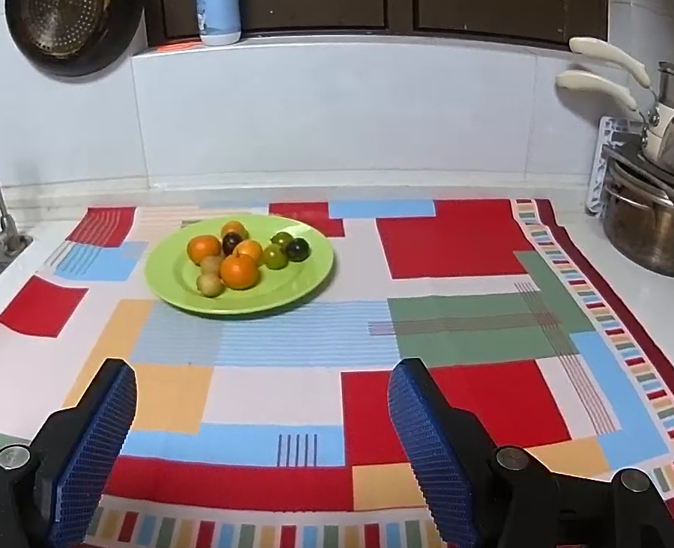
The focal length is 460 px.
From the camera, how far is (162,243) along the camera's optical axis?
55.1cm

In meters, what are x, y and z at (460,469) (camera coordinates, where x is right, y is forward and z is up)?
(0.025, 0.081, -0.037)

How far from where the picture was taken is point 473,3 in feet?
1.95

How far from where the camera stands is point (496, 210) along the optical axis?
66.1 cm

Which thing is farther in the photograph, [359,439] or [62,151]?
[62,151]

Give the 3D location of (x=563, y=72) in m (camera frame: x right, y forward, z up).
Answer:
(0.348, 0.579, 0.285)

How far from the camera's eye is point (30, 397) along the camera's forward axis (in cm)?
33.8

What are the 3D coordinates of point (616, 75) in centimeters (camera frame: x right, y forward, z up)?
(45.9, 58.7, 29.5)

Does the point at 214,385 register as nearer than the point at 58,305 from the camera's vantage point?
Yes

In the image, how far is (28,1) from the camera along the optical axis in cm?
44.4

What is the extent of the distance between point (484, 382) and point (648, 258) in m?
0.36

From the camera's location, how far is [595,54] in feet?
1.68

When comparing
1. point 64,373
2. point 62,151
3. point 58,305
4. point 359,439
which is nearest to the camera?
point 359,439

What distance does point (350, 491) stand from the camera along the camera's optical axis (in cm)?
29.8

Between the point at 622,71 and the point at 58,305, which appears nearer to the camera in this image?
the point at 58,305

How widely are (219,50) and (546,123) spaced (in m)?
0.50

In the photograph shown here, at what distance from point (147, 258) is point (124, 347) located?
0.14 metres

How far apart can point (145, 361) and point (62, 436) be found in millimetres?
347

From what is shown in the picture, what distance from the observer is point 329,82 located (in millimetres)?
592

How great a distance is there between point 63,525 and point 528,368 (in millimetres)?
412

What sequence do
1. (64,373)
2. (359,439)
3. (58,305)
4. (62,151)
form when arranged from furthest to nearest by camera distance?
(62,151) → (58,305) → (64,373) → (359,439)

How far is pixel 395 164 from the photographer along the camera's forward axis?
663 mm

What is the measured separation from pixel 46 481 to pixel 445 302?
1.509ft
